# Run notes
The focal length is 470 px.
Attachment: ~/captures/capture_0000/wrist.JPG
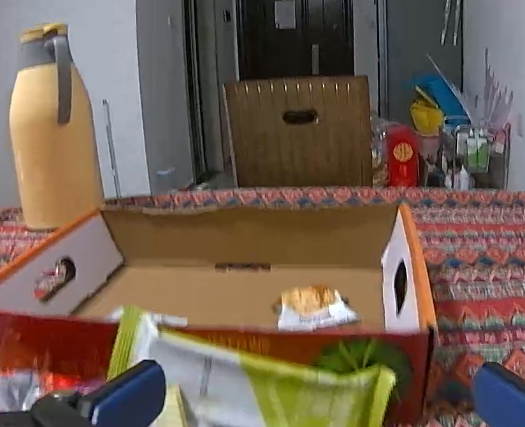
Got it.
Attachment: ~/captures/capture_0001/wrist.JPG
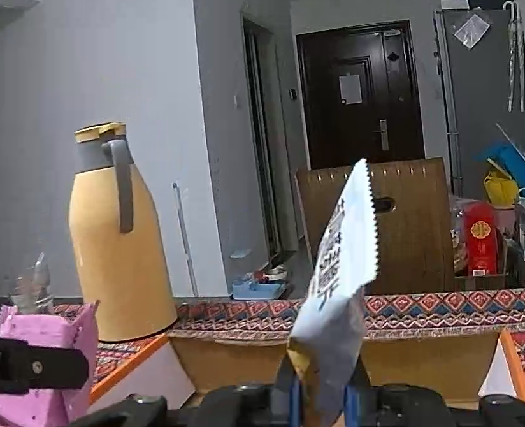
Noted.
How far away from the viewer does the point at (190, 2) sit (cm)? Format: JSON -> {"value_cm": 275}
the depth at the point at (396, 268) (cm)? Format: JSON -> {"value_cm": 116}
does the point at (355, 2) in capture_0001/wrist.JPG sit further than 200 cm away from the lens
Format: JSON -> {"value": true}
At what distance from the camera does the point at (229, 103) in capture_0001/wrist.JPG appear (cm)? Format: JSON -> {"value_cm": 323}
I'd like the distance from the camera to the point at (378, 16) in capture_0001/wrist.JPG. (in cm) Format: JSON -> {"value_cm": 443}
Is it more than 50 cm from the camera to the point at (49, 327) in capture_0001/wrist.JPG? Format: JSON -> {"value": false}
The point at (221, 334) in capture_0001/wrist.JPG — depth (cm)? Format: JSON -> {"value_cm": 63}
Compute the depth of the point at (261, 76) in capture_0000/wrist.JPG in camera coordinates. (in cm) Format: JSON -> {"value_cm": 481}
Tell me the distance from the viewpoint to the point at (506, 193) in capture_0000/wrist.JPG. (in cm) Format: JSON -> {"value_cm": 66}
